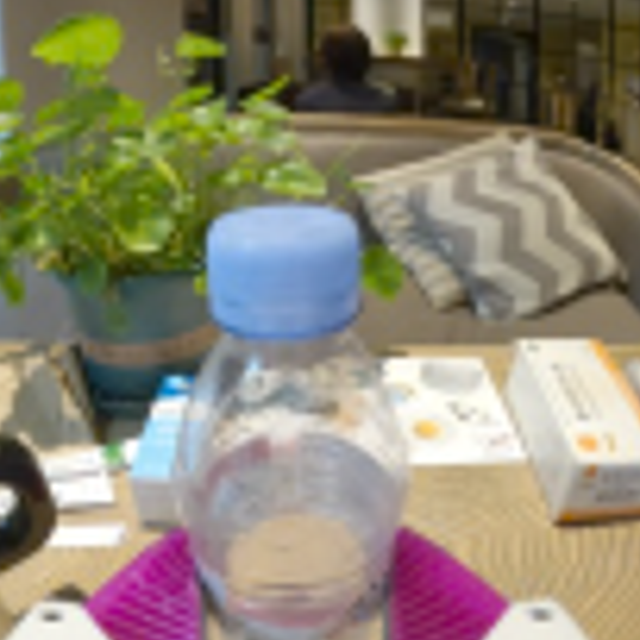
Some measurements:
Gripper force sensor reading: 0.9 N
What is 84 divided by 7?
84 divided by 7 is 12.
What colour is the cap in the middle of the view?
The cap is light blue.
camera to point (116, 329) distance pls
About 14.7 in.
Is it the spot at (147, 185) or point (605, 72) that's closer to the camera?
The spot at (147, 185).
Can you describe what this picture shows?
A clear capped bottle is close to the camera between magenta gripper fingers, with a green plant, some boxes and papers, and a seat with a zigzag-patterned cushion behind it.
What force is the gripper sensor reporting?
0.9 N
camera to point (329, 9) distance pls
About 217.7 in.
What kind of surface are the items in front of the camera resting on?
They are resting on a tabletop with a light wood-grain look.
